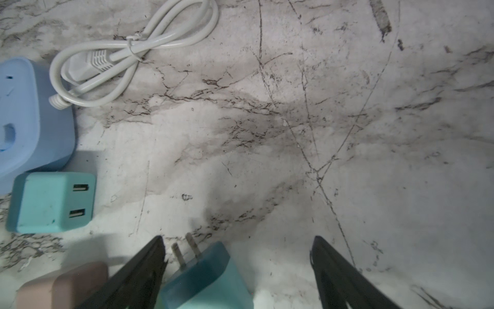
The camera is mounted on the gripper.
Reading this photo right to left, which comes first, the pink plug at (67, 286) or the blue-green plug at (203, 278)?
A) the blue-green plug
B) the pink plug
A
Is the statement 'the pink plug at (67, 286) is to the right of the gripper, as the camera sees it' true or false?
A) false
B) true
A
